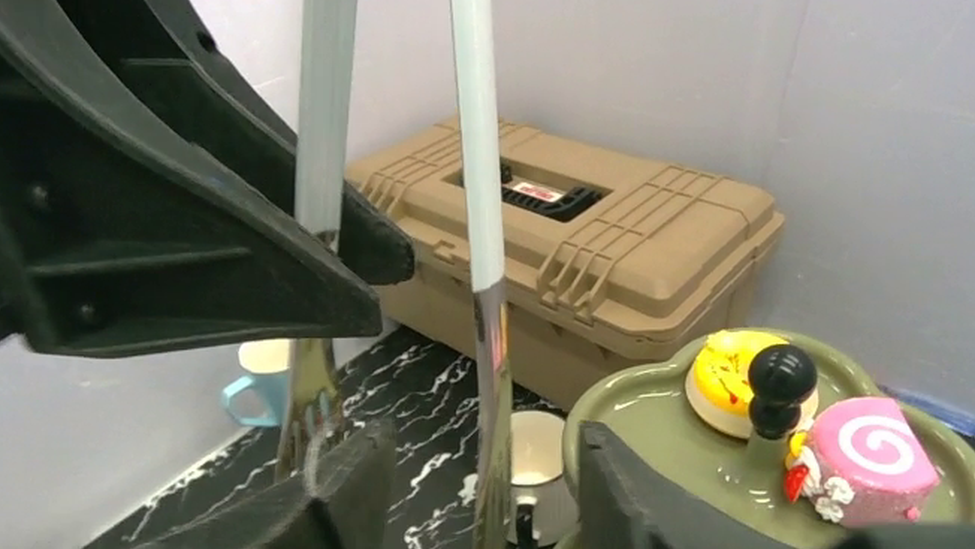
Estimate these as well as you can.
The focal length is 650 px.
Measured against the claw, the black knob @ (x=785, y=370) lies right.
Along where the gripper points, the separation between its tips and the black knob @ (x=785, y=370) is 9.3 centimeters.
